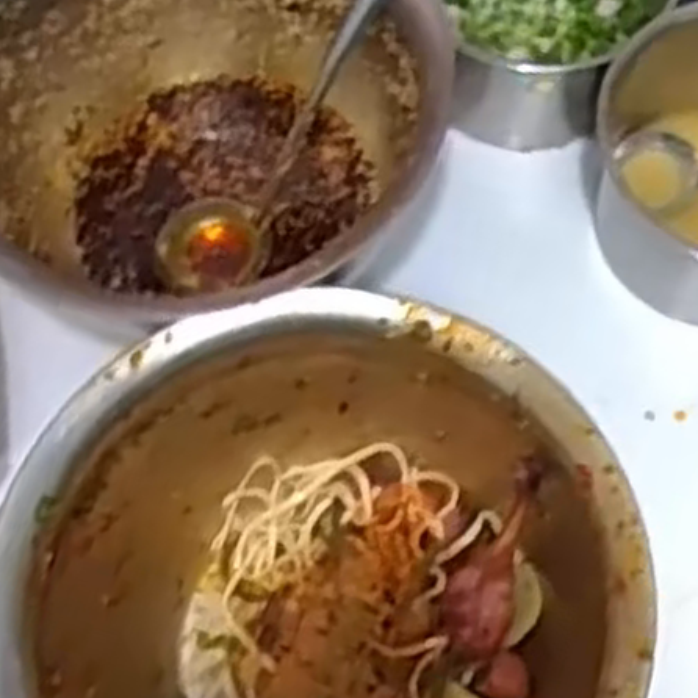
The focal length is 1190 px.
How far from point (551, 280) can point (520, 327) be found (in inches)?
1.61

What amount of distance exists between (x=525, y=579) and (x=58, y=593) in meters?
0.24

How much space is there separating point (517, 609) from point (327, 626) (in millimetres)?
100

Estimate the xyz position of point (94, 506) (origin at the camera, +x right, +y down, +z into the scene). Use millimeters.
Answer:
(-126, 78, 611)

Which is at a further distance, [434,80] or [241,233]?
[241,233]

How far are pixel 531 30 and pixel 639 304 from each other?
8.20 inches

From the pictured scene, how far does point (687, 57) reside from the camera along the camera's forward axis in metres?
0.73

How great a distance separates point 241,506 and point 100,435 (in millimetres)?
123

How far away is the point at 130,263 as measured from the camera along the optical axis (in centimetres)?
74.3

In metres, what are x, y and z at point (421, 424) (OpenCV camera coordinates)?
(0.041, 0.042, 0.660)

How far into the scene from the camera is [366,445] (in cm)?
67.6

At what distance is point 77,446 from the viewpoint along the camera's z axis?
1.864 ft

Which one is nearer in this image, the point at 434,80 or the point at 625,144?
the point at 434,80

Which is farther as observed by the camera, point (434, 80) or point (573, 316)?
point (573, 316)

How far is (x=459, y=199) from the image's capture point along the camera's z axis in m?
0.76

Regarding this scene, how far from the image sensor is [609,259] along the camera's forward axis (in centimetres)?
73.8

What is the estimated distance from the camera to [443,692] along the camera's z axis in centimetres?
62.1

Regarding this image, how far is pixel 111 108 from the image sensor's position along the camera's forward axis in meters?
0.79

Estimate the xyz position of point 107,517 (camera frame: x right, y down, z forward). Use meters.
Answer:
(-0.121, 0.085, 0.619)

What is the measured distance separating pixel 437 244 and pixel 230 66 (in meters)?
0.19

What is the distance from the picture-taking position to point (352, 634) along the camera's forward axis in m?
0.63
